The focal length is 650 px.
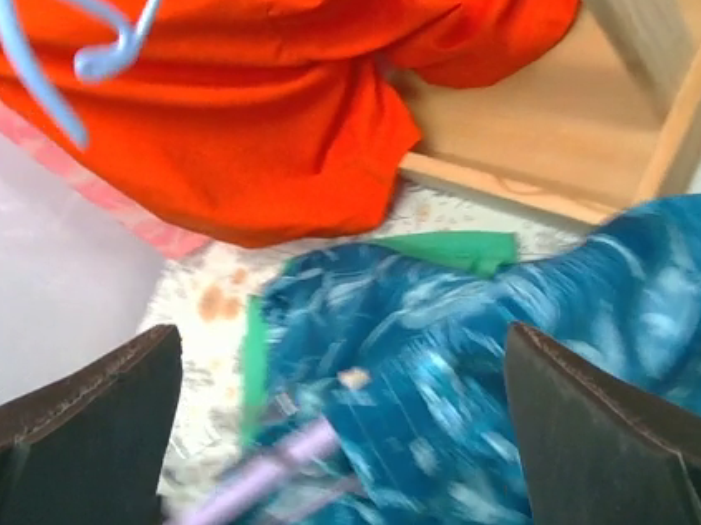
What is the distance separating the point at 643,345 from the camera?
11.64 inches

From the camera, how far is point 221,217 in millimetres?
613

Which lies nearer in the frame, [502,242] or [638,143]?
[638,143]

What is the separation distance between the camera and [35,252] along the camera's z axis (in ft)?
2.53

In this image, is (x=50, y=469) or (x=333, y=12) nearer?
(x=50, y=469)

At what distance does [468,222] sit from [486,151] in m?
0.07

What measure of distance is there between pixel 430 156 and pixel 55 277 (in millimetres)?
486

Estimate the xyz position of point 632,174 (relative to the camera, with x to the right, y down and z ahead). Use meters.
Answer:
(0.220, -0.069, 0.506)

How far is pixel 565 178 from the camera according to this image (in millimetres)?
541

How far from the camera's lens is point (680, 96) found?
0.45m

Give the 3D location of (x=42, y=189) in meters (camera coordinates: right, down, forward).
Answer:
(-0.361, -0.085, 0.756)

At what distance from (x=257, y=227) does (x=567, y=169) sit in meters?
0.29

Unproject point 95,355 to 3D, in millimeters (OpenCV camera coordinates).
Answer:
(-341, 124, 868)

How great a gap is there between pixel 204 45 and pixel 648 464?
19.96 inches

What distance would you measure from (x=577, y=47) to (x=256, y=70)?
0.28 metres

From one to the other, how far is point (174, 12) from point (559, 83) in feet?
1.07

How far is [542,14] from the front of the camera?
0.56m

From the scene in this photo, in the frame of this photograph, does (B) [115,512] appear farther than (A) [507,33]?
No

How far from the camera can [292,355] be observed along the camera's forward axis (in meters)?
0.64

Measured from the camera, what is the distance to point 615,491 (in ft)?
0.28

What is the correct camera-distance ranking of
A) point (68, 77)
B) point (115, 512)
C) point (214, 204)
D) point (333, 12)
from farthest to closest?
1. point (214, 204)
2. point (333, 12)
3. point (68, 77)
4. point (115, 512)

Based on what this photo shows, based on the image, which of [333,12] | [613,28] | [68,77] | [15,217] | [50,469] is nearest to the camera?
[50,469]

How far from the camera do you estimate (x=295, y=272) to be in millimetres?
674
